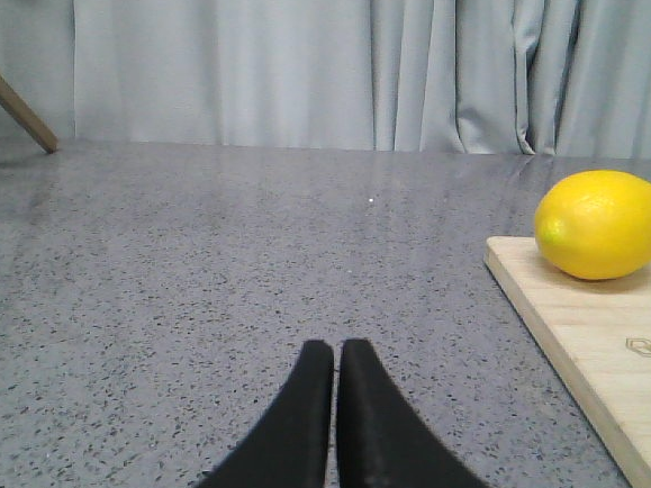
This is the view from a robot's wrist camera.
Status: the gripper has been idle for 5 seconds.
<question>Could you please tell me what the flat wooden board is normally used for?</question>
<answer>Cutting or serving food</answer>
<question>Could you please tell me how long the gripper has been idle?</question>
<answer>The gripper has been idle for 5 seconds.</answer>
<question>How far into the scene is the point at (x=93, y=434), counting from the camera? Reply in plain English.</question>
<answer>The point at (x=93, y=434) lies at roughly 23.6 cm from the camera.</answer>
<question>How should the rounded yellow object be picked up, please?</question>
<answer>Grip it gently around its sides</answer>
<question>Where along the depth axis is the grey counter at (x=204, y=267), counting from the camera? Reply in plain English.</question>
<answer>The distance from the camera to the grey counter at (x=204, y=267) is 38.3 cm.</answer>
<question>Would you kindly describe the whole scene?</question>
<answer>A speckled grey surface fills most of the view, with pale, curtain-like folds behind it. On the right, a rounded yellow object rests on a light wooden board. Two dark gripper fingers reach in from the bottom edge, and part of a brown object shows at the upper left.</answer>
